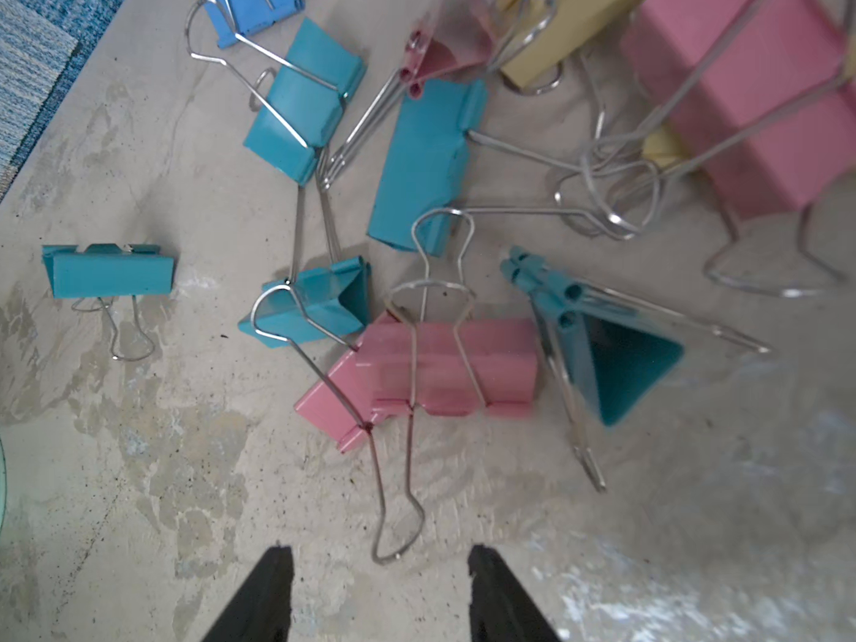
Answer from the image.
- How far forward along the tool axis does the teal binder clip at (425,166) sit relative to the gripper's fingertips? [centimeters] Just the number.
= 8.1
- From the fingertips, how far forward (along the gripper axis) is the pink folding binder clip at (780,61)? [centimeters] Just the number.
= 3.6
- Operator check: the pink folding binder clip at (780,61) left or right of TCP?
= right
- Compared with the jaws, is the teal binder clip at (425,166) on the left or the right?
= right
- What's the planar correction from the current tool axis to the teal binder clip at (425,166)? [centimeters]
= 1.4 right, 7.5 up
